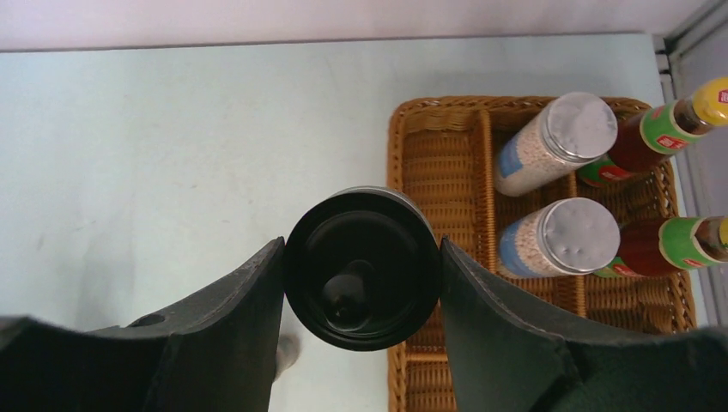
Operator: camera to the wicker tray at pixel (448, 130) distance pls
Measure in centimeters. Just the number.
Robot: 45.2
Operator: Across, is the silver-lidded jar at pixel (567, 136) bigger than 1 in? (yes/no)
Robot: Yes.
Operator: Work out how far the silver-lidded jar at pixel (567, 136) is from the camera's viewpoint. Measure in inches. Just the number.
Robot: 11.5
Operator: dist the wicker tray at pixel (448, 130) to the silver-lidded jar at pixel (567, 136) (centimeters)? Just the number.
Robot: 17.4
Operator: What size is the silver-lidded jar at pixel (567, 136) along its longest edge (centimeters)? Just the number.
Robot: 12.5
